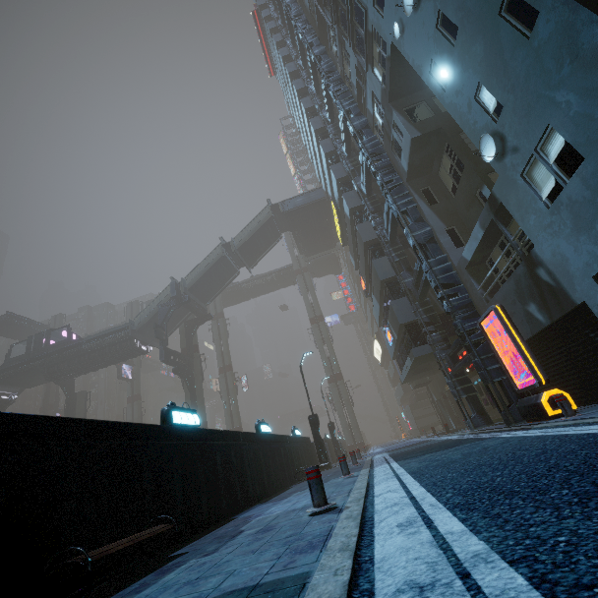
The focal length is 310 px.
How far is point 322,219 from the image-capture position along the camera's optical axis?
39.4 m

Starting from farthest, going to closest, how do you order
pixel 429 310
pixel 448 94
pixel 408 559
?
pixel 429 310
pixel 448 94
pixel 408 559

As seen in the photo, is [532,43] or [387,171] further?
[387,171]

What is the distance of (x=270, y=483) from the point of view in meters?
10.6

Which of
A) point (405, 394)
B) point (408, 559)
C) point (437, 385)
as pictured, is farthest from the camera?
point (405, 394)

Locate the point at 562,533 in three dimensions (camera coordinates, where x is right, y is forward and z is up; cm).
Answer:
(147, 181, -131)

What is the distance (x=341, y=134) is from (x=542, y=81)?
1574cm

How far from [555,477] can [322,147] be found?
2600 cm

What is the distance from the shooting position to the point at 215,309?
52.0 metres

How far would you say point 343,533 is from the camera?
3.04 metres

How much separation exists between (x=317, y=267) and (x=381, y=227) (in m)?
35.1

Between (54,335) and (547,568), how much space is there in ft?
161

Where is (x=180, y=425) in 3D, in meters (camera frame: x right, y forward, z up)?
(-2.57, 6.81, -2.73)

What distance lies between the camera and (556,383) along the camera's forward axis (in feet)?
36.5

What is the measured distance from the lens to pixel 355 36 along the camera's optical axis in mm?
18657

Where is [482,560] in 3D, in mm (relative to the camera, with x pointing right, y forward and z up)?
(1001, 1754, -1424)

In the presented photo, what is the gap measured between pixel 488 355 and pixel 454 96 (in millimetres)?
9192

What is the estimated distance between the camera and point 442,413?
1133 inches

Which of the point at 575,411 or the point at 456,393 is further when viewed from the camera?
the point at 456,393

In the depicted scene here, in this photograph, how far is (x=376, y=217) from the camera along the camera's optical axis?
20.5m

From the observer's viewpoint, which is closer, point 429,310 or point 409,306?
point 429,310

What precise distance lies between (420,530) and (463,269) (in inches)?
567

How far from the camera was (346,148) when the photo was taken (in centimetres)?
2174
